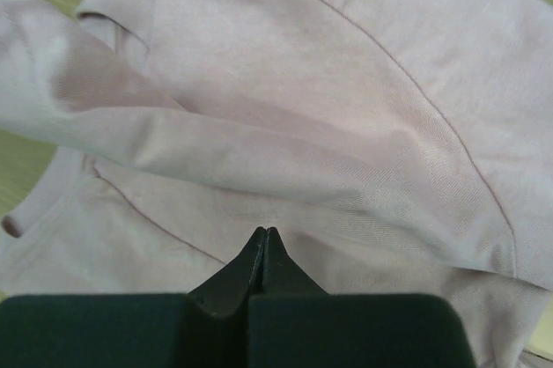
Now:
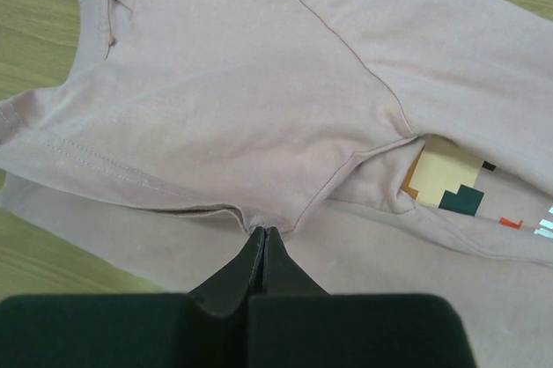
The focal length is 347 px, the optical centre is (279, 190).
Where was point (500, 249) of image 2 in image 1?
out of view
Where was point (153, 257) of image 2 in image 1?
hidden
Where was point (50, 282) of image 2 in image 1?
hidden
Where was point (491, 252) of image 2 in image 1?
out of view
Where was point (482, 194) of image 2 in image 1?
out of view
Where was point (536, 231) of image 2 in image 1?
out of view
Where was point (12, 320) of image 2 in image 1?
on the gripper
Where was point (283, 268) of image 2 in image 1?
on the gripper
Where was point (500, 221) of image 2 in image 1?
out of view
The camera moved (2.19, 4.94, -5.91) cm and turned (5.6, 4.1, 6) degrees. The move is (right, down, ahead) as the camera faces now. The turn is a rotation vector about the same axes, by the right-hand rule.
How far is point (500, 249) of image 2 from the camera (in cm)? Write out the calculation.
Match in image 1: out of view, so can't triangulate
Depth by eye ≈ 19.5 cm
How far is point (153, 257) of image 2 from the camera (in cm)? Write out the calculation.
Match in image 1: hidden, so can't triangulate
Depth by eye ≈ 23.8 cm
